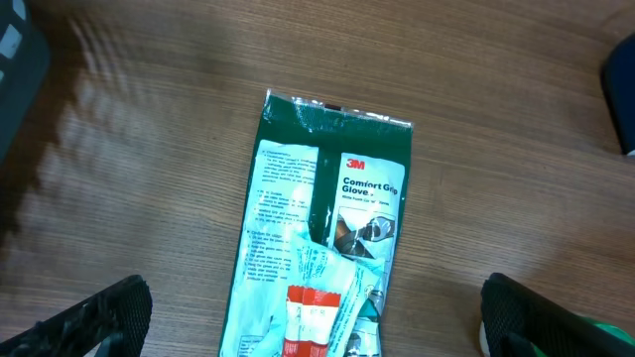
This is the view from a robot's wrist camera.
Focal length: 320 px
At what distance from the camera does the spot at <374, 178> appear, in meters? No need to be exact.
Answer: Depth: 0.28 m.
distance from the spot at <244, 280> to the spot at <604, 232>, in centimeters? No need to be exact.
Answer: Somewhere around 35 cm.
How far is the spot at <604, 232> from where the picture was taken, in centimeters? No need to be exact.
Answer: I'd estimate 32 cm.
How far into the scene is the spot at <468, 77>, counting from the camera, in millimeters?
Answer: It's 324 mm away.
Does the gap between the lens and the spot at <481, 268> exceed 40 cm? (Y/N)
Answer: N
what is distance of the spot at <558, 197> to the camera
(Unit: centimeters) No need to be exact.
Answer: That's 32 cm.
